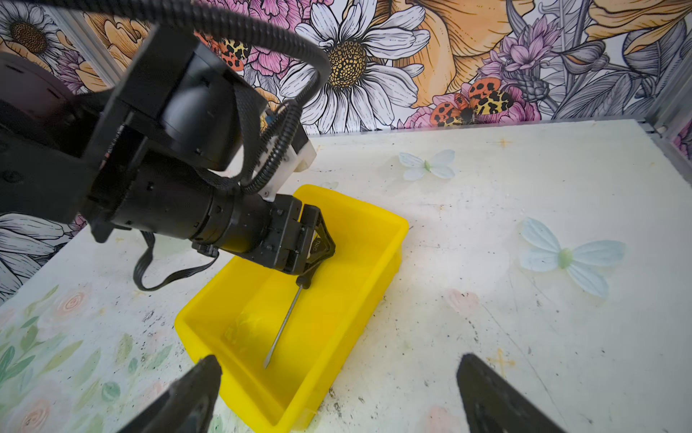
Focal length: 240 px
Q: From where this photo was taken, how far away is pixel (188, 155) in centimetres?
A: 14.2 cm.
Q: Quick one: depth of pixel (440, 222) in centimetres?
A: 36.5 cm.
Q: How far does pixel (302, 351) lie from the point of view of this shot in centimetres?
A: 29.1 cm.
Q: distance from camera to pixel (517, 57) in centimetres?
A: 43.1 cm.
